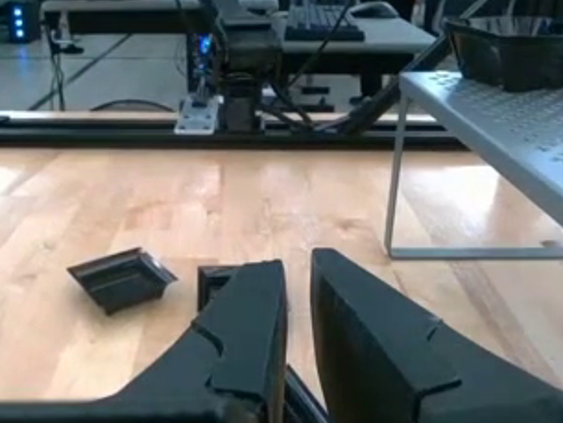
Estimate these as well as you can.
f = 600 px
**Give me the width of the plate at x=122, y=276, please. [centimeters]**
That'd be about 5.7 centimeters.

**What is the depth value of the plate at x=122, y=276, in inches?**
Its depth is about 17.9 inches.

